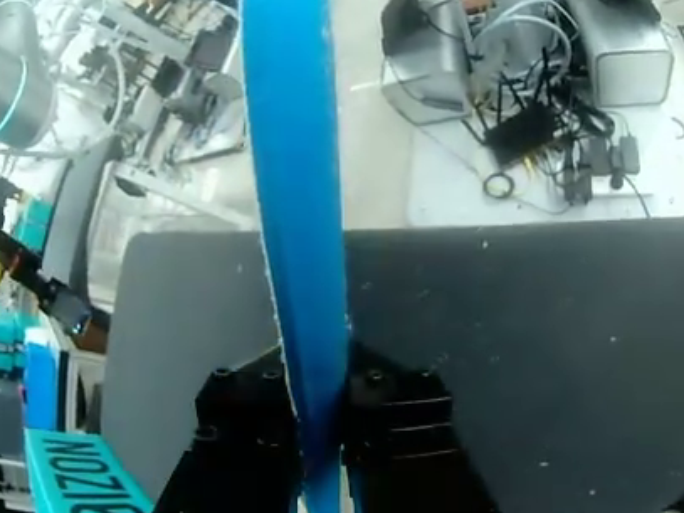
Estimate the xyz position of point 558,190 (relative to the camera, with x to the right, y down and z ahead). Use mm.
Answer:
(534, -143, 744)

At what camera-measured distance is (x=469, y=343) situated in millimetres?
199

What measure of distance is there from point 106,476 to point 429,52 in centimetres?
110.5

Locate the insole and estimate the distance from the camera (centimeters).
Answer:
[293,170], 5.7 centimeters

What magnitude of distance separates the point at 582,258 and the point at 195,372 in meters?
0.365

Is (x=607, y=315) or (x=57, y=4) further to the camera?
(x=57, y=4)

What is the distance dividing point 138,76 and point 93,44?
0.622 m

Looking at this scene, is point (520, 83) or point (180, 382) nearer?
point (180, 382)

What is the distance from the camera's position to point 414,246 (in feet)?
0.776

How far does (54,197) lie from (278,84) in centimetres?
273.5

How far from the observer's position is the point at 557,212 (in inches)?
29.24

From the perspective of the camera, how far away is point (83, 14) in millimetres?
1059

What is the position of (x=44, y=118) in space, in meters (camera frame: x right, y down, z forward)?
(-0.364, -0.156, 0.295)

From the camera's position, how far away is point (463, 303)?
207 mm

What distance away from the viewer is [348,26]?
1503mm

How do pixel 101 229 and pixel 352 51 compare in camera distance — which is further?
pixel 352 51

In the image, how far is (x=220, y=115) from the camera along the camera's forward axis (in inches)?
72.06

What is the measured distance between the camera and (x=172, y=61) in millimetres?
1796
